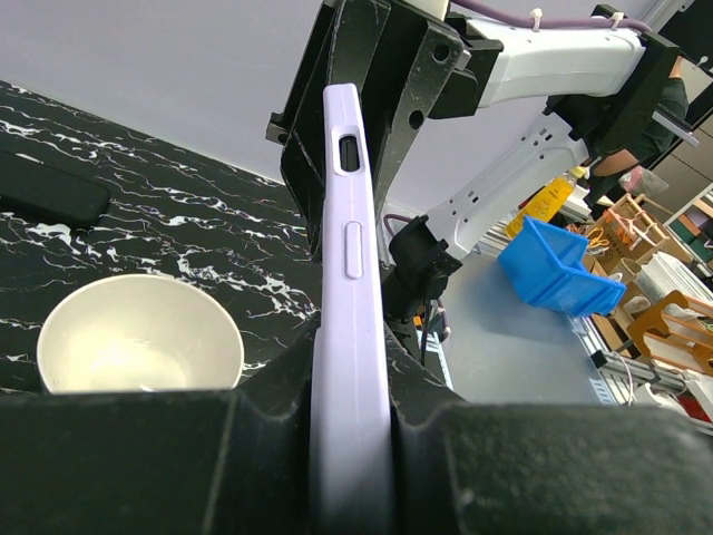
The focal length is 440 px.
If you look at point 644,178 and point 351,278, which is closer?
point 351,278

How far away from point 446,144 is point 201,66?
0.45 metres

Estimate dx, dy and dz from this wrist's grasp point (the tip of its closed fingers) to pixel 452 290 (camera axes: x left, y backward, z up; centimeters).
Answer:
(-17.1, -62.7, -1.4)

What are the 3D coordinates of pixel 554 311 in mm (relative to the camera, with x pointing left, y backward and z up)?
(-410, -904, -84)

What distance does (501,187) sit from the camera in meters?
0.50

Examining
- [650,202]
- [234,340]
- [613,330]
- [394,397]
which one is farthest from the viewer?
[650,202]

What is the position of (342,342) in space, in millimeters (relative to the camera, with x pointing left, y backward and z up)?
(3, -78, -13)

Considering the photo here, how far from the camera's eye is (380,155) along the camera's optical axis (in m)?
0.21

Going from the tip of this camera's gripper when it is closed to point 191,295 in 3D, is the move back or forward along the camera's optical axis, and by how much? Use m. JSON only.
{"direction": "forward", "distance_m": 0.264}

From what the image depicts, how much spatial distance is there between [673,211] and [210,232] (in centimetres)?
452.7

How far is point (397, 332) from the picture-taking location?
0.60 meters

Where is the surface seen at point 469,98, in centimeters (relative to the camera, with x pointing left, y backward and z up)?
(-8.5, -33.1, 13.2)

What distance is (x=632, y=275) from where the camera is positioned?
2828mm

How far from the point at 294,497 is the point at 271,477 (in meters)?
0.01

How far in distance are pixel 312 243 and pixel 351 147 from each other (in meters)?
0.10

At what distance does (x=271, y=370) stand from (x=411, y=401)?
0.108 feet

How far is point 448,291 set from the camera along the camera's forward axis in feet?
2.51

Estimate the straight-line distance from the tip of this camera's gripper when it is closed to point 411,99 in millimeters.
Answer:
126

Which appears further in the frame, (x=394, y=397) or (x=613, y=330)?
(x=613, y=330)

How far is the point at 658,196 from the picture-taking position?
3.97 m

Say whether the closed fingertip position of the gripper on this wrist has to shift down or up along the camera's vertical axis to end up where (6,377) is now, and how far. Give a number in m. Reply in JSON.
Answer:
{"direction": "down", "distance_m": 0.068}

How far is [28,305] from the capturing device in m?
0.40

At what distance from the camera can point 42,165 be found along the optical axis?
51.5 cm

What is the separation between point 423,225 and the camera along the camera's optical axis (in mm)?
554

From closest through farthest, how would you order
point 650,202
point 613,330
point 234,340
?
point 234,340, point 613,330, point 650,202

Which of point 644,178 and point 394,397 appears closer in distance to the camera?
point 394,397

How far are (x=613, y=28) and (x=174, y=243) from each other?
526mm
